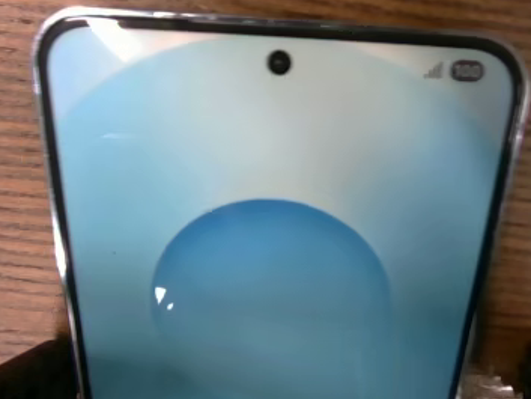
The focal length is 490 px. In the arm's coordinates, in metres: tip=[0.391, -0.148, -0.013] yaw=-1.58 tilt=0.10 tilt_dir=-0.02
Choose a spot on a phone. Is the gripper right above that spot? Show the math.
Phone: at (283, 151)
Where the gripper would land: (305, 368)
Gap right in the picture ~ -0.003 m
Gap up in the picture ~ 0.044 m
Picture right, in the arm's axes = (cos(yaw), sin(yaw)) = (cos(-1.58), sin(-1.58)) = (-0.009, -1.000)
Picture up, in the arm's axes = (-sin(yaw), cos(yaw)) = (1.000, -0.009)
Move = gap right * picture right + gap up * picture up = -0.003 * (-0.009, -1.000) + 0.044 * (1.000, -0.009) = (0.044, 0.003) m
New position = tip + move = (0.391, -0.148) + (0.044, 0.003) = (0.435, -0.145) m
Length of the move = sqrt(0.044**2 + 0.003**2) = 0.044 m
Lined up (within 0.02 m)? 0.044 >= 0.02, so no
